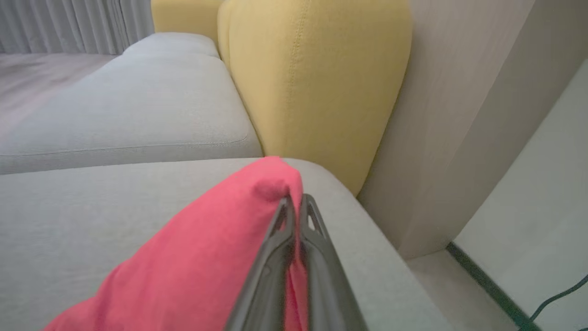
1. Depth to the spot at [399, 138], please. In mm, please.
579 millimeters.
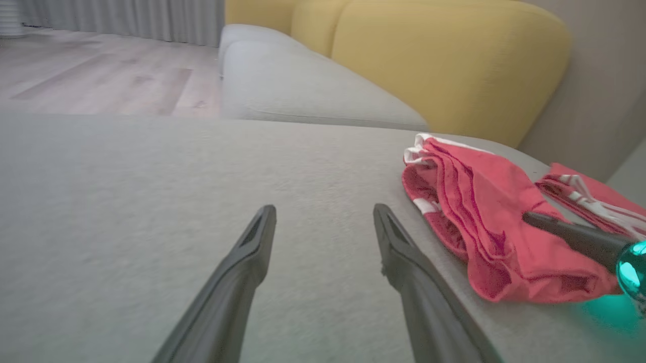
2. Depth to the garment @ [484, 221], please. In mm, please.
198 millimeters.
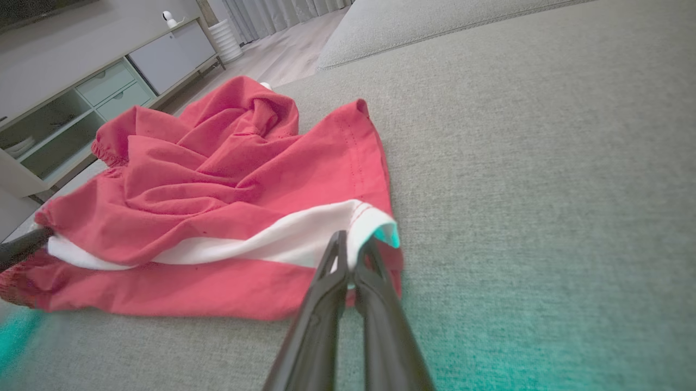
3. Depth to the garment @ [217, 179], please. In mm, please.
170 millimeters.
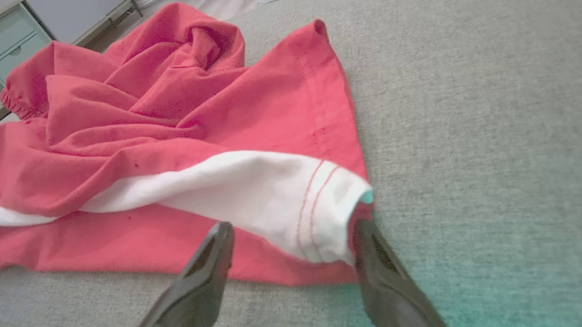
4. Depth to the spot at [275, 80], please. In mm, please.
178 millimeters.
